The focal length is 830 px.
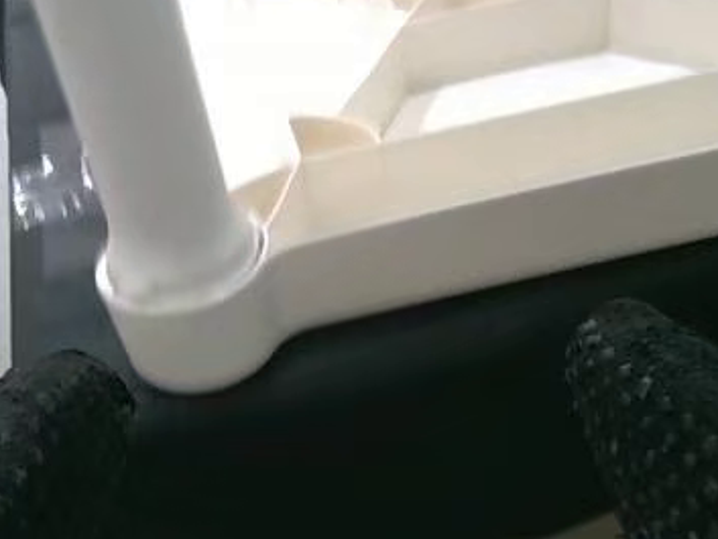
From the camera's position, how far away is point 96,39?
0.201 m

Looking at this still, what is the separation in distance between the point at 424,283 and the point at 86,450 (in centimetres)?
18.1

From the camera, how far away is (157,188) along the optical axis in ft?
0.721

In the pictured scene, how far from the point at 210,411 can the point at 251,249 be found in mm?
49

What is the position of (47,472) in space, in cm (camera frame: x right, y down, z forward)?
(-2.9, 1.9, 7.4)

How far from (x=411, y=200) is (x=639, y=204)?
0.071 metres

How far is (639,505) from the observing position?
86 mm

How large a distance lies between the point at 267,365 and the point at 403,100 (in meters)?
0.177

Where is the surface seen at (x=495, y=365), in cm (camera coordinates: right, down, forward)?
(4.1, 3.0, 25.6)

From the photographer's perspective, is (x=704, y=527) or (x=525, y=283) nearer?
(x=704, y=527)

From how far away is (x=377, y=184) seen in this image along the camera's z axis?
0.277 metres

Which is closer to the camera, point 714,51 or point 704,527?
point 704,527

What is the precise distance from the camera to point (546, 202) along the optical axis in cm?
25.0

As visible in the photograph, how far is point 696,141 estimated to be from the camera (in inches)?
11.57

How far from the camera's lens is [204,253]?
0.228m

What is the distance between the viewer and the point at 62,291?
29.4 centimetres

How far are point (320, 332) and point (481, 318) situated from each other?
5.0cm

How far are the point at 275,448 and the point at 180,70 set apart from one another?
113mm

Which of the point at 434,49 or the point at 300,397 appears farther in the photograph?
the point at 434,49

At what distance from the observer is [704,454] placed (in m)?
0.075

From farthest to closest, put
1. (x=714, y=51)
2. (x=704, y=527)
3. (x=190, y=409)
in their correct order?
1. (x=714, y=51)
2. (x=190, y=409)
3. (x=704, y=527)

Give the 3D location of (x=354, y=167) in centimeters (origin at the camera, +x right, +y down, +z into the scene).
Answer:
(-0.2, -3.3, 27.3)

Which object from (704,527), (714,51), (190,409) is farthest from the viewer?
(714,51)
